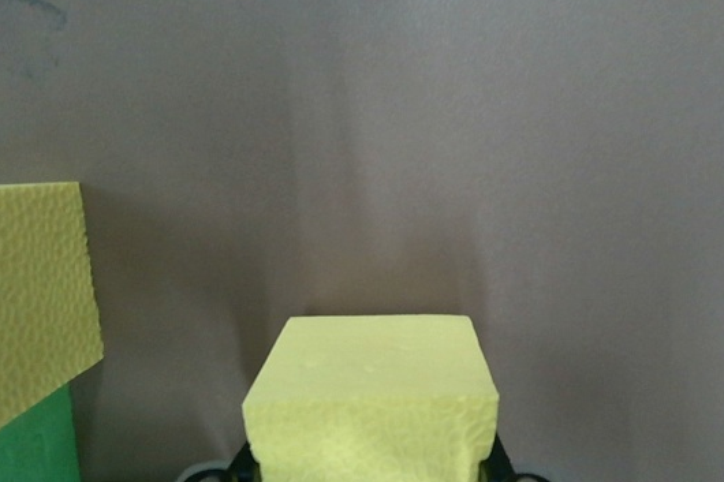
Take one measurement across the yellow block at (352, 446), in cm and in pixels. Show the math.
Real size ≈ 5.6 cm
Edges: (252, 446), (489, 446)
Size in pixels = 489 − 252 = 237 px
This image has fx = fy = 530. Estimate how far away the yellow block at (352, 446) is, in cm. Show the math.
Depth = focal length × real size / size in pixels = 530 × 5.6 / 237 = 12.5 cm
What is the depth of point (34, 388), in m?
0.144
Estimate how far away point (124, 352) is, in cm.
18.1
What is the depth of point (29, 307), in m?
0.145
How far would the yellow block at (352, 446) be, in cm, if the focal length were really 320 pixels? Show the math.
Depth = focal length × real size / size in pixels = 320 × 5.6 / 237 = 7.6 cm
